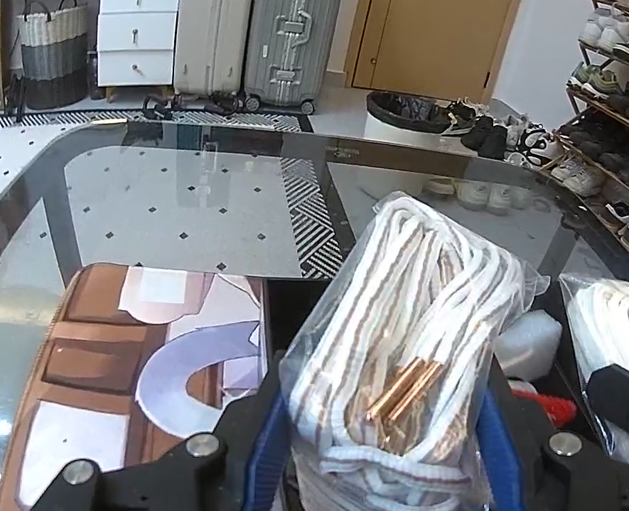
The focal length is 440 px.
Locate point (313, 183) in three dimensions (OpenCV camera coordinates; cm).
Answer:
(-0.1, -7.3, 44.3)

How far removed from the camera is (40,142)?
1371mm

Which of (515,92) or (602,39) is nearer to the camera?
(602,39)

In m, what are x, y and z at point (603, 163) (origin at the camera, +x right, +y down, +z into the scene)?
(1.082, -0.355, 1.364)

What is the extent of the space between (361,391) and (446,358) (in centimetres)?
2.3

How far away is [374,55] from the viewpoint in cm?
221.7

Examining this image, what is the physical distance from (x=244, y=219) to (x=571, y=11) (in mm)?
2260

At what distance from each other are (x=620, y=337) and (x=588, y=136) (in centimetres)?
173.4

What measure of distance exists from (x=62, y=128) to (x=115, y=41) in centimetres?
41.6

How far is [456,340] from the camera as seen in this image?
0.107 meters

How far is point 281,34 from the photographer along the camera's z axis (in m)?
1.611

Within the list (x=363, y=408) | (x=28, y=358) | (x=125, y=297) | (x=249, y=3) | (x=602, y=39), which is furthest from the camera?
(x=249, y=3)

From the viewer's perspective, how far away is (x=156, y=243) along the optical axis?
1.060ft

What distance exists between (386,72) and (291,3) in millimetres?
901

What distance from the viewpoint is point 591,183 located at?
1.543m

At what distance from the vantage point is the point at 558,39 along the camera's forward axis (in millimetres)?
1827

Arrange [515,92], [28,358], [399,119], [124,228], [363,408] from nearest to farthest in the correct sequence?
[363,408] < [28,358] < [124,228] < [399,119] < [515,92]

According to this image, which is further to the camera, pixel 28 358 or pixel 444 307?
pixel 28 358

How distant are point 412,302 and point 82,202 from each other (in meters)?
0.343

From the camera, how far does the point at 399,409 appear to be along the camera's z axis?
96 mm

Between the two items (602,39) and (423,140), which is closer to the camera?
(423,140)

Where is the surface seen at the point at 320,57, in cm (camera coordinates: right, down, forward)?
(0.5, -82.9, 171.2)

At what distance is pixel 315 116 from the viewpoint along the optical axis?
6.072 feet
